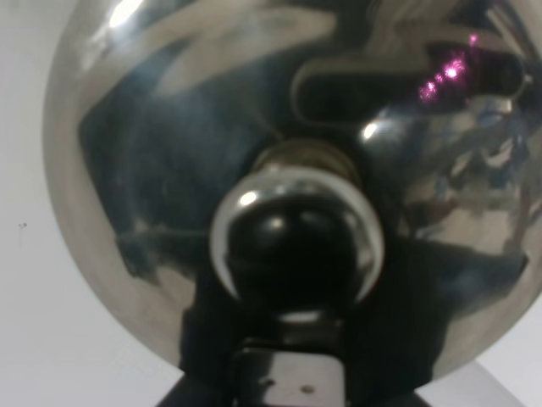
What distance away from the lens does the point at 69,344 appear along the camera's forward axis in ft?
1.30

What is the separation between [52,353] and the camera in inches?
15.50

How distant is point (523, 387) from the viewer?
375 millimetres

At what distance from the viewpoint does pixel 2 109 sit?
36.1cm

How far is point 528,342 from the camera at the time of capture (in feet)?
1.03

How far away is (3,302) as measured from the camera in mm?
381

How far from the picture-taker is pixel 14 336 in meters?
0.39

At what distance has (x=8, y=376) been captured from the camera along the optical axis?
388 millimetres
